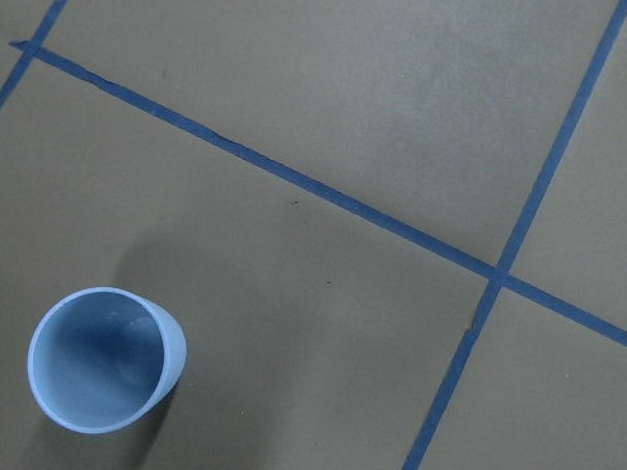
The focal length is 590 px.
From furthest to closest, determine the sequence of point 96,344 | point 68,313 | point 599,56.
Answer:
point 599,56 > point 96,344 > point 68,313

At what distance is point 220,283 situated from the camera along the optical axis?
432 mm

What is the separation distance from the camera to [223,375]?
16.63 inches

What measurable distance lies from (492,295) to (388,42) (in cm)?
21.0

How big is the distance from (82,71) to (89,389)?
9.59 inches

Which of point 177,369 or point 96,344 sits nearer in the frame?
point 177,369

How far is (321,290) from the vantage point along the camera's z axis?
43.2 centimetres

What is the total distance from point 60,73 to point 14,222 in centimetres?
12.2

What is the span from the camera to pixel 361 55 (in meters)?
0.459

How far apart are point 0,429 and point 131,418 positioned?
16.2cm

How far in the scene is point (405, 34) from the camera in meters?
0.462

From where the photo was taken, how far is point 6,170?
44.3 centimetres

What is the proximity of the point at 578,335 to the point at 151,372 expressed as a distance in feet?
1.010

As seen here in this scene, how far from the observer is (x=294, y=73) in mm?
457

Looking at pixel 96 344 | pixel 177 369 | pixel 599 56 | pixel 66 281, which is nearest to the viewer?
pixel 177 369

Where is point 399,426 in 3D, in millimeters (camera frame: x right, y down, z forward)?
(61, 136, 418)

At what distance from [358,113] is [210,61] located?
0.401ft

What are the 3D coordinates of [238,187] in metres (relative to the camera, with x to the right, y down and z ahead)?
(-0.057, -0.036, 0.443)

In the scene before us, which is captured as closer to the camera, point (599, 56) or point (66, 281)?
point (66, 281)

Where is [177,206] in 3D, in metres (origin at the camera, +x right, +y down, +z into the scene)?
(-0.102, -0.022, 0.440)

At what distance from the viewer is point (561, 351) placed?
0.427 m

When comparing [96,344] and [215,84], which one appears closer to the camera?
[96,344]

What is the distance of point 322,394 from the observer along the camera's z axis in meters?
0.421
